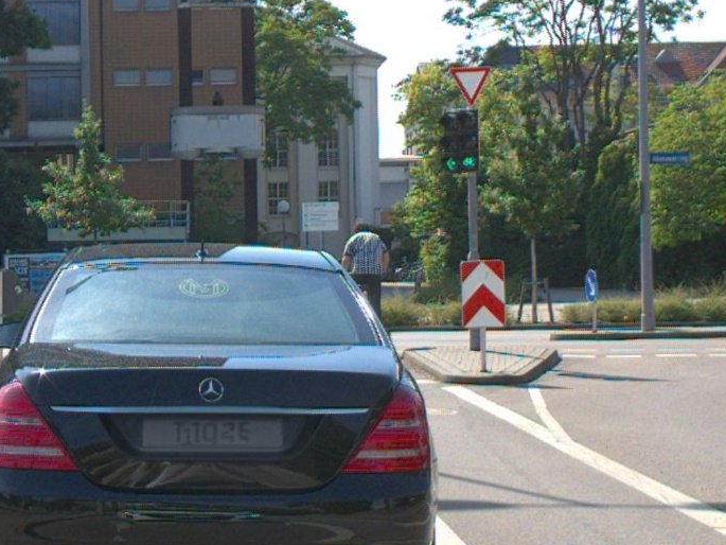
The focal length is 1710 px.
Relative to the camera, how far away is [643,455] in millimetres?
13255

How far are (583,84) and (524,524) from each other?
219 feet

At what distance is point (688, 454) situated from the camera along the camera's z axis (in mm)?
13412

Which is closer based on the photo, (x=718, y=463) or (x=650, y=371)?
(x=718, y=463)

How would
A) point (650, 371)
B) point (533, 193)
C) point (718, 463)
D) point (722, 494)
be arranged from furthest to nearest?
point (533, 193), point (650, 371), point (718, 463), point (722, 494)

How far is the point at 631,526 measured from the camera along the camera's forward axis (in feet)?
32.4

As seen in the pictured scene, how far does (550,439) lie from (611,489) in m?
2.92

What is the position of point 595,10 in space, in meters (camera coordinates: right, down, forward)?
(10.04, -10.92, 75.69)

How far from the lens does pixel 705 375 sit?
20723 mm

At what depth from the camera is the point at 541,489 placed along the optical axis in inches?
447

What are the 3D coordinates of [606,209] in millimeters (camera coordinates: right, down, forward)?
(9687, -2425, 69550)

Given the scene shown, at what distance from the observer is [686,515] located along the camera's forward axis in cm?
1028

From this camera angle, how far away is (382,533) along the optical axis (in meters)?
6.01

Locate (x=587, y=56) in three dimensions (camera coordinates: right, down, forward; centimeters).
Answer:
(1017, -938, 7901)

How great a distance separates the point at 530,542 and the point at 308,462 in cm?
363

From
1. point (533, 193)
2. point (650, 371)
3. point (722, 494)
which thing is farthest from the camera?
point (533, 193)

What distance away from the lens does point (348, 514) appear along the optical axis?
590cm

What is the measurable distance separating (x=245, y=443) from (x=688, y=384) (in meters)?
14.5

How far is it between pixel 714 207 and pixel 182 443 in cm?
5220

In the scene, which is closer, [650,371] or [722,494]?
[722,494]

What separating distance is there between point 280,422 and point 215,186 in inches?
2655

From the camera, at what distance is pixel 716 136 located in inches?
2062
